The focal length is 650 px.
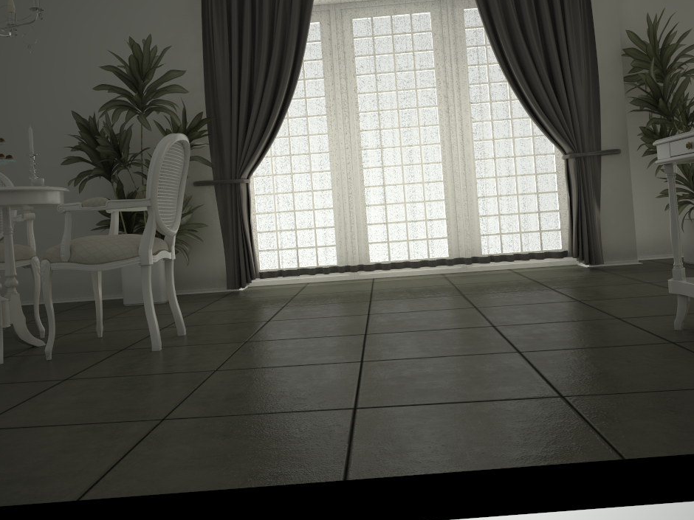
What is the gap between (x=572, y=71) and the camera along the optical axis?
204 inches

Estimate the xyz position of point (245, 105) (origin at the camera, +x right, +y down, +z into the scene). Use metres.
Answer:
(-0.84, -1.28, 5.32)

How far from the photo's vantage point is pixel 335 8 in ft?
17.7

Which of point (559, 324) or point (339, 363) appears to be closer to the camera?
point (339, 363)

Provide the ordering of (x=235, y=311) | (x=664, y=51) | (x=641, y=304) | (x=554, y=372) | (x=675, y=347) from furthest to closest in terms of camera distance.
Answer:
(x=664, y=51) → (x=235, y=311) → (x=641, y=304) → (x=675, y=347) → (x=554, y=372)

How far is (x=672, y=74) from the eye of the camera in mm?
5357

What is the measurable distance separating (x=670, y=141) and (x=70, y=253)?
270 centimetres

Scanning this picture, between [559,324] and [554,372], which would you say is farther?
[559,324]

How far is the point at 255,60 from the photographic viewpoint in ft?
17.5

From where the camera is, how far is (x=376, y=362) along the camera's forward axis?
258 cm

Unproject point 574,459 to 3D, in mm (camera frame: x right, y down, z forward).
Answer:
(505, 443, 1491)

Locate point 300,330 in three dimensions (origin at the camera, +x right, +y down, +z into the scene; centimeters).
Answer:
(-25, 36, 345)

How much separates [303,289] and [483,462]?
3.96 meters

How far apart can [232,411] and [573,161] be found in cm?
399

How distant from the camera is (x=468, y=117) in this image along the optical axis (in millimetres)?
5468

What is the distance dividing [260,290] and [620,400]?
4010 millimetres

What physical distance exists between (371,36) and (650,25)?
7.65 feet

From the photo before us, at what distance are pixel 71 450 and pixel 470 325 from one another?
1.96 metres

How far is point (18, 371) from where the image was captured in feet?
9.59

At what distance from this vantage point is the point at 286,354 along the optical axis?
2861mm

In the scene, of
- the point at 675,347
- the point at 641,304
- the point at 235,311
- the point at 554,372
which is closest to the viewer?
the point at 554,372

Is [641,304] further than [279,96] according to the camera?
No

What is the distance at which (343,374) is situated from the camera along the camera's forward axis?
243 cm
